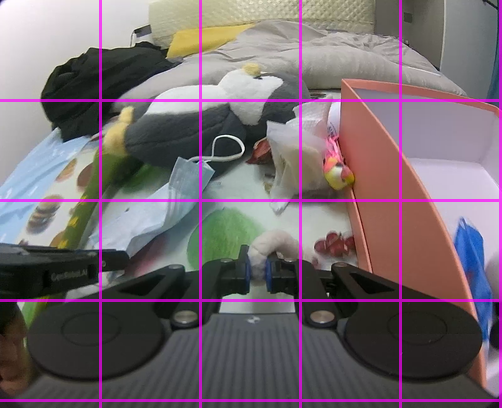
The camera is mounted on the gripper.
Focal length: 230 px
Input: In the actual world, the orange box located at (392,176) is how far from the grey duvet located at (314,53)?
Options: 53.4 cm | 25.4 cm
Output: 53.4 cm
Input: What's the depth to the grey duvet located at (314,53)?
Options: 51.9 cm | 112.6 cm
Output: 51.9 cm
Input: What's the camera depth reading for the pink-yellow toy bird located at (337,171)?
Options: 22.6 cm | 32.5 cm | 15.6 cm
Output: 22.6 cm
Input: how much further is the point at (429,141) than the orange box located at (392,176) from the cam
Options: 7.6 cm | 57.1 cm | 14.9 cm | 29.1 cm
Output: 14.9 cm
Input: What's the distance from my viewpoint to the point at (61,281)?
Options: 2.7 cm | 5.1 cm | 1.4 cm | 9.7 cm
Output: 9.7 cm
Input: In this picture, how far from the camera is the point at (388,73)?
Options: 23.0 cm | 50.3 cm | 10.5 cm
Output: 50.3 cm
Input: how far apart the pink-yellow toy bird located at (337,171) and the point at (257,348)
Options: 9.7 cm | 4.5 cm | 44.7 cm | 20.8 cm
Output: 20.8 cm
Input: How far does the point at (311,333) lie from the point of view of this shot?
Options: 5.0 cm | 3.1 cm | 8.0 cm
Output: 5.0 cm
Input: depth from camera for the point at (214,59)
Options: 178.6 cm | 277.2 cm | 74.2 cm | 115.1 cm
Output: 74.2 cm
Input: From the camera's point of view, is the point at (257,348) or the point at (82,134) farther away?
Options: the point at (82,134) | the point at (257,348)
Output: the point at (82,134)
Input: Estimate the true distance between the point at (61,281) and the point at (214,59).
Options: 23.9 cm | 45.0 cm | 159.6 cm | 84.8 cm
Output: 84.8 cm
